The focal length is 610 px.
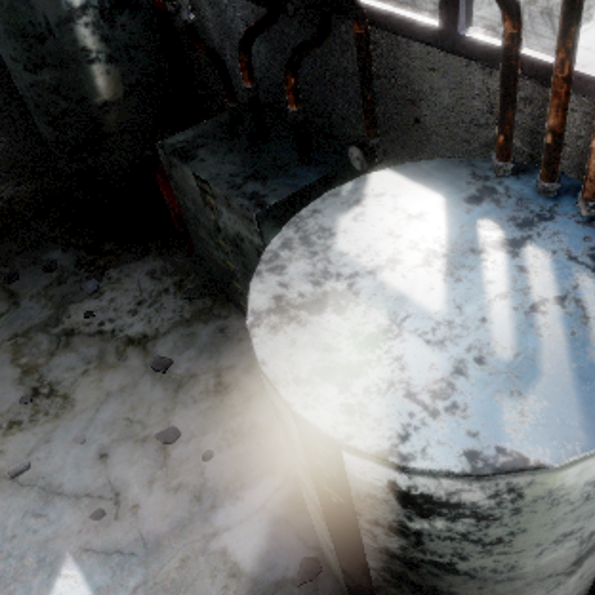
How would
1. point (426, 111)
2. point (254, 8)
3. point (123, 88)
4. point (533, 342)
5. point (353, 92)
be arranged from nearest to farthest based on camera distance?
point (533, 342)
point (426, 111)
point (353, 92)
point (254, 8)
point (123, 88)

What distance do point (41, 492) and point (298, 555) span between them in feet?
6.81

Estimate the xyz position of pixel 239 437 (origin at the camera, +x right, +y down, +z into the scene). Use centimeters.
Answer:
(-42, 110, 493)

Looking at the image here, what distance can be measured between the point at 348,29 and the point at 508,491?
3.11 m

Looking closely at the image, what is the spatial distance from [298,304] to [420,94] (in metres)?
1.78

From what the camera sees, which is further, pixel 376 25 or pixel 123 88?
pixel 123 88

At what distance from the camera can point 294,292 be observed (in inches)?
111

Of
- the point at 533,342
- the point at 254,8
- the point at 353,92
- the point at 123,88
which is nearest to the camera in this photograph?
the point at 533,342

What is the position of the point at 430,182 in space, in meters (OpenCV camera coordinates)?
(0.74, -0.63, 3.27)

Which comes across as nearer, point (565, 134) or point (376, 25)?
point (565, 134)

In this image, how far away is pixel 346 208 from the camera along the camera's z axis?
3.22 meters

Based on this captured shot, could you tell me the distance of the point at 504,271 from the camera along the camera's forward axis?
268cm

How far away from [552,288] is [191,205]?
11.2 feet

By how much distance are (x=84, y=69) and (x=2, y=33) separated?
0.66 m

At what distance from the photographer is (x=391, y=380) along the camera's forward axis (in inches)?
93.4

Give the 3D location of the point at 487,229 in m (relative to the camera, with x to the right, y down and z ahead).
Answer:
(0.95, -0.33, 2.91)

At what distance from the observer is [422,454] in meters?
2.12

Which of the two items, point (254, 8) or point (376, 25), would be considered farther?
point (254, 8)

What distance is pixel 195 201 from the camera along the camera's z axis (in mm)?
5125

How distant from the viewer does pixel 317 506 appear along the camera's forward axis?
304 centimetres

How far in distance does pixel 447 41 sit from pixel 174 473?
3.60 meters

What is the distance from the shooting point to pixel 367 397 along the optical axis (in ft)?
7.67

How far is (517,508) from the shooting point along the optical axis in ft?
7.19
